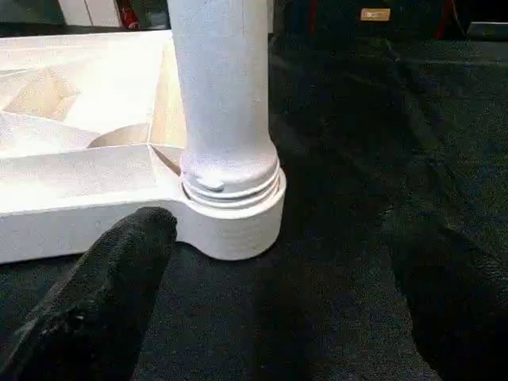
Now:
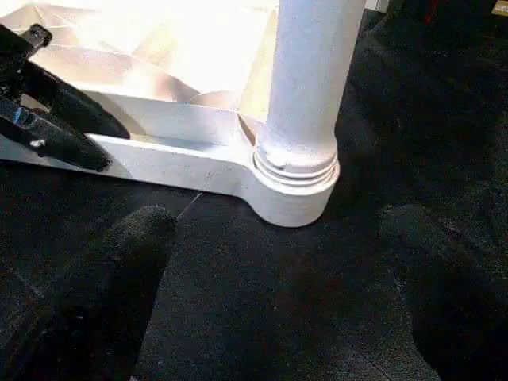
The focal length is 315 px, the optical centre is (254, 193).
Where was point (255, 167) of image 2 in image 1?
[189, 198]
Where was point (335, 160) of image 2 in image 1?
[278, 167]
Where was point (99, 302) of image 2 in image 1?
on the gripper
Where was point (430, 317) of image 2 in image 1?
on the gripper
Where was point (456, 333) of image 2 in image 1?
on the gripper
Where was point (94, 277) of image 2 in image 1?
on the gripper
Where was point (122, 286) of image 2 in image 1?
on the gripper
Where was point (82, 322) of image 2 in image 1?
on the gripper
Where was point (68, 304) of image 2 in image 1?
on the gripper
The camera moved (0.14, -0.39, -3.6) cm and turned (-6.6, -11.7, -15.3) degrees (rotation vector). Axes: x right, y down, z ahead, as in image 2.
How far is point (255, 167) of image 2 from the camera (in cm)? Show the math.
Same point in image 1: (189, 198)
Lens distortion: small
Corrected for the turn = (189, 198) rotated by (6.6, 11.7, 15.3) degrees = (259, 154)
Parallax in y = 154 - 167 = -13 px
Pixels from centre = 154 - 193 = -39 px
Depth = (focal length × move down - pixels from centre × move ahead) / parallax = (315 × (-0.39) - (-39) × (-3.6)) / (-13) = (-122.85 - 140.4) / (-13) = -263.25 / (-13) = 20.2 cm
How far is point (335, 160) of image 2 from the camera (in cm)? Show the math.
Same point in image 1: (278, 167)
Lens distortion: small
Corrected for the turn = (278, 167) rotated by (6.6, 11.7, 15.3) degrees = (356, 145)
Parallax in x = 356 - 335 = 21 px
Pixels from centre = 356 - 254 = 102 px
Depth = (focal length × move right - pixels from centre × move ahead) / parallax = (315 × 0.14 - 102 × (-3.6)) / 21 = (44.1 - (-367.2)) / 21 = 411.3 / 21 = 19.6 cm
